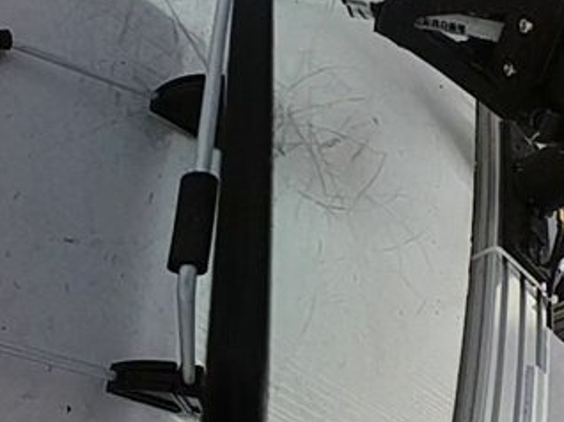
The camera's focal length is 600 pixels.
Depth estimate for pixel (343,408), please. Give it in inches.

13.1

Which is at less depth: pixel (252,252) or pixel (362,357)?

pixel (252,252)

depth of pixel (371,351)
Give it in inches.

14.3

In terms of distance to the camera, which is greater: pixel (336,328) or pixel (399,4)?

pixel (336,328)

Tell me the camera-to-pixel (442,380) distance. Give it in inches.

15.7

